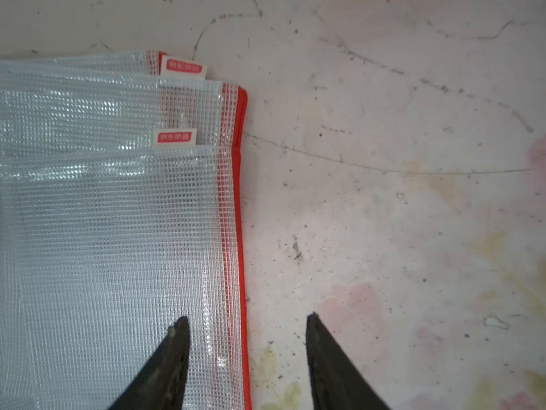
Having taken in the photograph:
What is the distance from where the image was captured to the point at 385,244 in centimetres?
17.4

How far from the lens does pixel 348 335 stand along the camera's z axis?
0.183 meters

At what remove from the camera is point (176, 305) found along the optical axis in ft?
0.564

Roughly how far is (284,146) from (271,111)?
24mm

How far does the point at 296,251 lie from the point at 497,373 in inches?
6.87

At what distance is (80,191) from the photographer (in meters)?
0.152

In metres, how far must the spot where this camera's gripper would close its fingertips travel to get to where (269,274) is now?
0.077

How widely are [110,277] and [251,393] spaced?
0.141 m

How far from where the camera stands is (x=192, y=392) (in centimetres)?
18.3

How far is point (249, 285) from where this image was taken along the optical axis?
173 mm

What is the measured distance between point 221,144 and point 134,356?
171 millimetres

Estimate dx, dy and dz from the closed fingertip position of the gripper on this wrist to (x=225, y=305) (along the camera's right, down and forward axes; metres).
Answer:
(-0.027, 0.024, 0.079)

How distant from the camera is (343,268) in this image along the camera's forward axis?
175 mm

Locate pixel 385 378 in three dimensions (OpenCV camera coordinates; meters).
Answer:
(0.085, 0.125, 0.191)

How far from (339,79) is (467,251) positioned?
14.5 cm

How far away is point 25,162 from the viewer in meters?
0.145

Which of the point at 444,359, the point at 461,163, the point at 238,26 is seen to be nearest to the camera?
the point at 238,26

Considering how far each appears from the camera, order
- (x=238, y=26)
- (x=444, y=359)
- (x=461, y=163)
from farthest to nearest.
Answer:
1. (x=444, y=359)
2. (x=461, y=163)
3. (x=238, y=26)

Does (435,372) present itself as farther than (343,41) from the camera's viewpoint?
Yes

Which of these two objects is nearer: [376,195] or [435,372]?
[376,195]

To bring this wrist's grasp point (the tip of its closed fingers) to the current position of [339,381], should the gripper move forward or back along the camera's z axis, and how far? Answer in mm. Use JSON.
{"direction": "back", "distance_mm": 28}

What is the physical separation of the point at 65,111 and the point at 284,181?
0.161 metres

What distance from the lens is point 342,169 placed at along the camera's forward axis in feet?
0.539

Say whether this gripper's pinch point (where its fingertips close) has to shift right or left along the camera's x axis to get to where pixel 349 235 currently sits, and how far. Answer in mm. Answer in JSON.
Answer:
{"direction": "right", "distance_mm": 64}

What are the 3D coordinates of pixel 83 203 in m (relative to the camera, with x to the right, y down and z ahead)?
(-0.139, -0.001, 0.153)

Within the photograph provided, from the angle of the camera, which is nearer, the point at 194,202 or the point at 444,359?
the point at 194,202

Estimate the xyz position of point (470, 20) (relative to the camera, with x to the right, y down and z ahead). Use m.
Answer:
(0.123, -0.108, 0.156)
